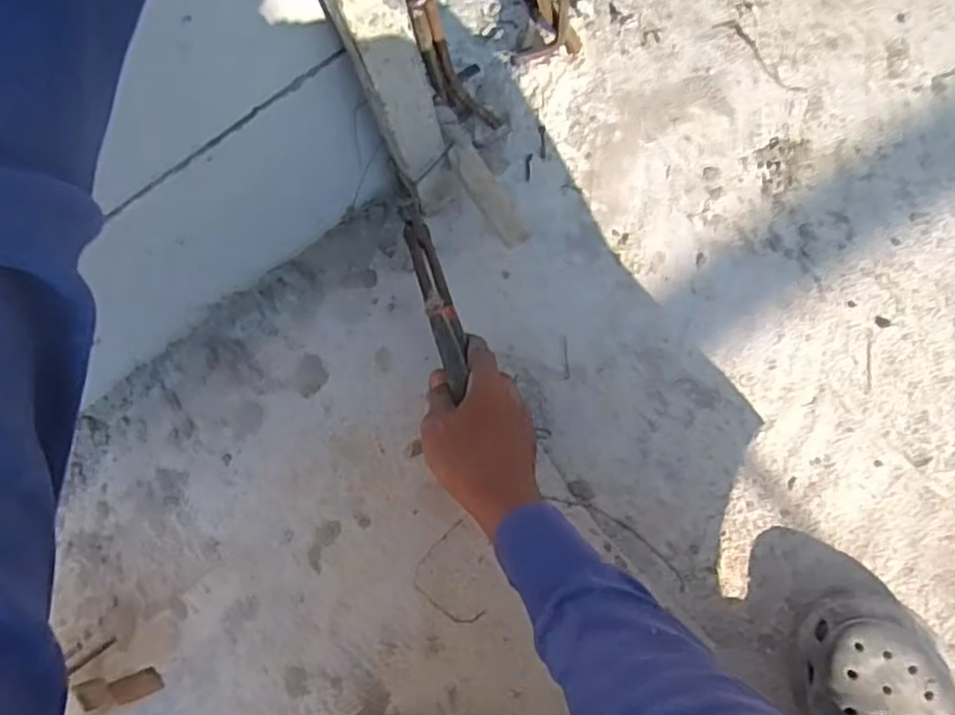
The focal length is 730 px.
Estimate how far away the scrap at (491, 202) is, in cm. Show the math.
Edges: (455, 146), (524, 241)
Actual span ≈ 8.9 cm
Span in the image = √((524 − 455)² + (241 − 146)²) = 117 px
Depth = focal length × actual span / span in the image = 730 × 8.9 / 117 = 55.5 cm
